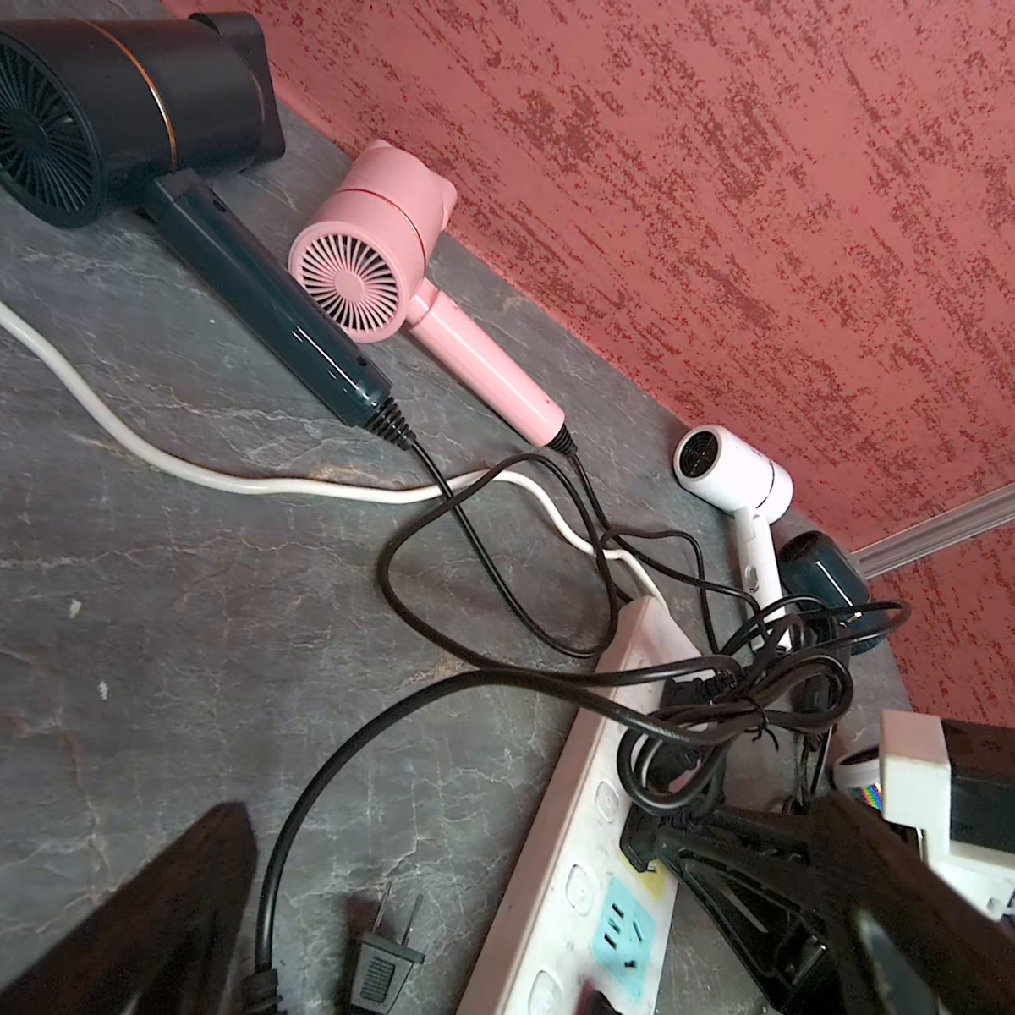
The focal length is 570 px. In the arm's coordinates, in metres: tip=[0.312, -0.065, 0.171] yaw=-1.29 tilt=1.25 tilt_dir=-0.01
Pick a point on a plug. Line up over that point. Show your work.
Plug: pixel (386, 960)
Going straight down, the gripper lands at: (214, 908)
Offset right in the picture ≈ 0.058 m
Offset up in the picture ≈ -0.013 m
Picture right, in the arm's axes = (cos(yaw), sin(yaw)) = (cos(-1.29), sin(-1.29)) = (0.277, -0.961)
Picture up, in the arm's axes = (-sin(yaw), cos(yaw)) = (0.961, 0.277)
Move = offset right * picture right + offset up * picture up = 0.058 * (0.277, -0.961) + (-0.013) * (0.961, 0.277) = (0.004, -0.059) m
New position = tip + move = (0.312, -0.065) + (0.004, -0.059) = (0.316, -0.124) m
Distance to move = sqrt(0.004^2 + (-0.059)^2) = 0.059 m
Lined up to begin with (within 0.02 m)? 0.059 >= 0.02, so no
